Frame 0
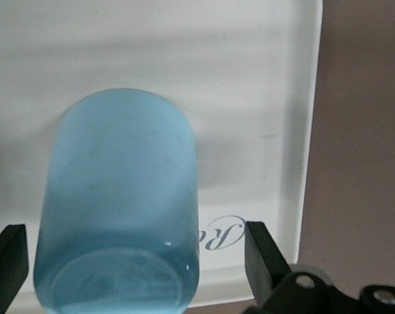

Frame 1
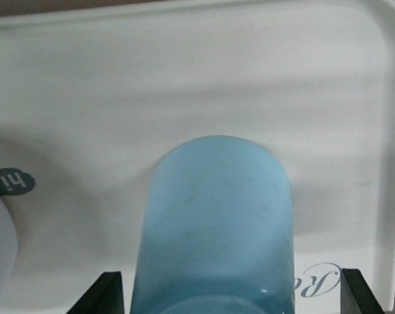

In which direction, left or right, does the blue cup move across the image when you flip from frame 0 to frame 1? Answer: Right.
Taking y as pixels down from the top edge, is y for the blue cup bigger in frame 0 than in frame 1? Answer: No.
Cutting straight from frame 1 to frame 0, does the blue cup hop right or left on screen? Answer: Left.
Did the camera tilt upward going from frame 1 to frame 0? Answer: No.
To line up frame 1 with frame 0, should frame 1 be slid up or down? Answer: Up.
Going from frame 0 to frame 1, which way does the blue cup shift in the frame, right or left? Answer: Right.
